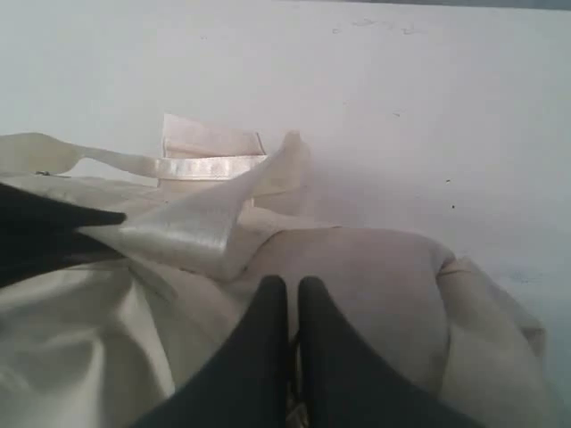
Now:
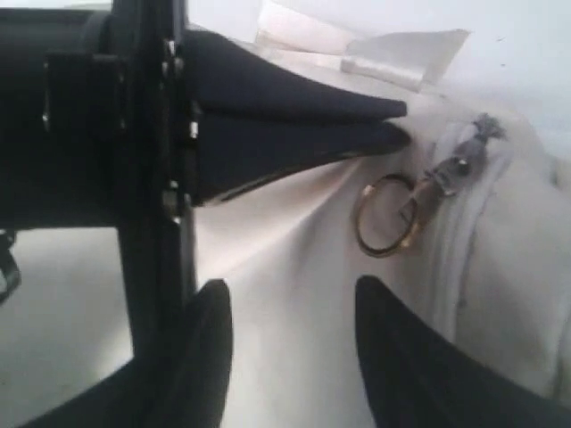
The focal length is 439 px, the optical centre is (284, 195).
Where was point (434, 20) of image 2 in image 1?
[380, 157]
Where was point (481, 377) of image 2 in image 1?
on the gripper
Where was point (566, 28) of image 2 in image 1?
[513, 171]
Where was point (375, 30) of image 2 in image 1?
[321, 163]
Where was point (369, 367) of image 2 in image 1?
on the gripper
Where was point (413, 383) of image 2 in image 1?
on the gripper
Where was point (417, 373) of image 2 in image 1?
on the gripper
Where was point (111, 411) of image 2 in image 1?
on the gripper
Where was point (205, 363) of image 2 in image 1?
on the gripper
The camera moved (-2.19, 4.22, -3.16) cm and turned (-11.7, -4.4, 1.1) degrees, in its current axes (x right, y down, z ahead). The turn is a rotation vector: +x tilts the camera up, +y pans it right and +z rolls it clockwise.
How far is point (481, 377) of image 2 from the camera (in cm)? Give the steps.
Same point in image 1: it moves with the camera, so can't triangulate
Estimated depth ≈ 7.1 cm
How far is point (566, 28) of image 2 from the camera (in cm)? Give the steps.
Same point in image 1: (513, 171)
Lens distortion: small
Corrected for the turn = (513, 171) rotated by (11.7, 4.4, -1.1) degrees = (565, 70)
Shift in y = 70 − 28 = 42 px
Pixels from centre = 70 − 195 = -125 px
Depth = (focal length × move down − pixels from centre × move ahead) / shift = (439 × 4.22 − (-125) × (-3.16)) / 42 = (1852.58 − 395) / 42 = 1457.58 / 42 = 34.7 cm
